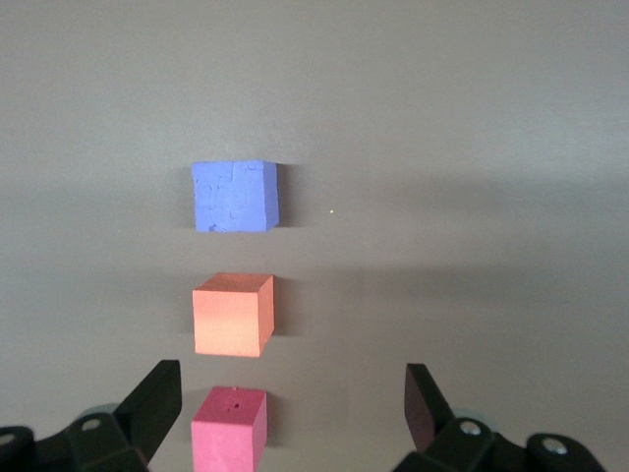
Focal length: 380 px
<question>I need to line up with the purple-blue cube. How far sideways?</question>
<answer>0.059 m left.</answer>
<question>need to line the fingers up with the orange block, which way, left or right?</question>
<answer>Left.</answer>
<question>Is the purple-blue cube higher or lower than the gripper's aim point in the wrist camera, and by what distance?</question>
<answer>0.089 m up.</answer>
